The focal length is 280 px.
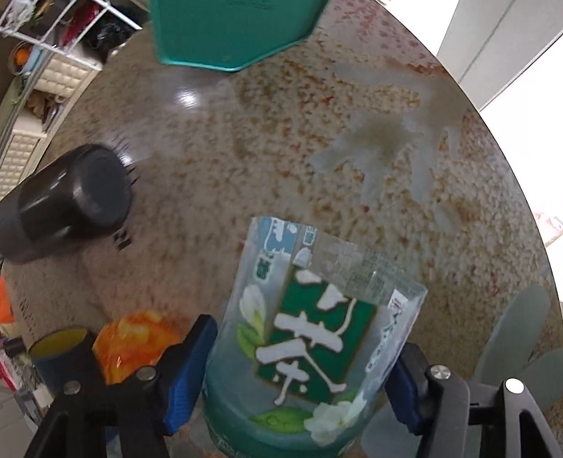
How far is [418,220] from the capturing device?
18.4cm

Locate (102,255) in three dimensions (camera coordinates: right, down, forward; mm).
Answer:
(-202, 26, 261)

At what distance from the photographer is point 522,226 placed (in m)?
0.161

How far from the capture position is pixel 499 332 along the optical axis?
16.6 centimetres

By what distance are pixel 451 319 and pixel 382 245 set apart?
0.278ft

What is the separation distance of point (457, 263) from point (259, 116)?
0.634 ft

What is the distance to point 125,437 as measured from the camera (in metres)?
0.047

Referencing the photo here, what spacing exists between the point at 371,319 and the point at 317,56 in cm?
21.0

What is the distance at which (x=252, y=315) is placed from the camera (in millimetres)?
78

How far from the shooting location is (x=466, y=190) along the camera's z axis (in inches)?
6.83

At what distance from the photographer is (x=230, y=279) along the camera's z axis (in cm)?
22.2

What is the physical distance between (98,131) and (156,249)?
6.64 inches

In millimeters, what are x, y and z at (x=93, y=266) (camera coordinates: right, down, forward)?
(-221, 40, 267)

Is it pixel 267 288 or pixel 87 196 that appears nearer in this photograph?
pixel 267 288

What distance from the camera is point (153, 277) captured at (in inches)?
9.55

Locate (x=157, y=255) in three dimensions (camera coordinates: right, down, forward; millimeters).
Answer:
(-116, 24, 240)

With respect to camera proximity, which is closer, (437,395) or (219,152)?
(437,395)

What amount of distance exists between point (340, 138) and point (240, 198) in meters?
0.090

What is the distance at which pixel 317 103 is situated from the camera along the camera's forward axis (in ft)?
0.650

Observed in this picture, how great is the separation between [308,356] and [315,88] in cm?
19.5

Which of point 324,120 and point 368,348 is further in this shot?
point 324,120
